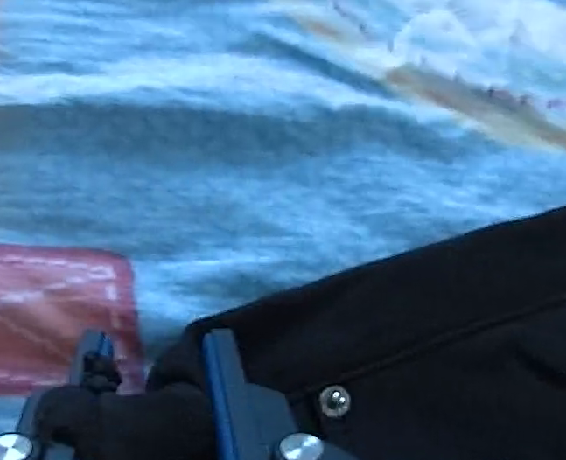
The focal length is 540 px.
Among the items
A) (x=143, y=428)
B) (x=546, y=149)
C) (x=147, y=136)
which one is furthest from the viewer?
(x=546, y=149)

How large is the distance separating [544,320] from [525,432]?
0.097 ft

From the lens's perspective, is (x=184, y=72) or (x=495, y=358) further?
(x=184, y=72)

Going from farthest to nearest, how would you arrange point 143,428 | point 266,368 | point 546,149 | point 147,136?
point 546,149
point 147,136
point 266,368
point 143,428

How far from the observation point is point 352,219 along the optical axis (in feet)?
0.464

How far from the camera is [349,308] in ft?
0.391

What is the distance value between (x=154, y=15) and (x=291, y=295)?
105 mm

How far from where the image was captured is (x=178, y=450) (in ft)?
0.292

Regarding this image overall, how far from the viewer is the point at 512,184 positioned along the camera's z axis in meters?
0.154

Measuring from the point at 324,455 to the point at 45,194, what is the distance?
9.6cm

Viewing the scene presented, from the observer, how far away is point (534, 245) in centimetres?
13.5

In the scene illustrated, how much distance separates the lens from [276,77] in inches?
6.24

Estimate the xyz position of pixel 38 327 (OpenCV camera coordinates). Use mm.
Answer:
(-56, 23, 114)

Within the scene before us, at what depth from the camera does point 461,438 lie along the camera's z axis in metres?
0.111

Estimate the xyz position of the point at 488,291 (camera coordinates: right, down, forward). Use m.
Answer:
(0.052, 0.015, 0.127)

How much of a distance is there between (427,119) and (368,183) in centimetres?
3.3

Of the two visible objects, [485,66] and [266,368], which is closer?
[266,368]

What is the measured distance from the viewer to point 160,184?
0.448ft

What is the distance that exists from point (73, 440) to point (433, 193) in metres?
0.112

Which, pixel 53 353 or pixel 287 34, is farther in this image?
pixel 287 34

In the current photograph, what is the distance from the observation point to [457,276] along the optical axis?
12.7 cm

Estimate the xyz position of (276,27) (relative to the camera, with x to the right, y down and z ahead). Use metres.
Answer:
(0.000, -0.066, 0.169)

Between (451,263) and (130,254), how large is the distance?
79 millimetres
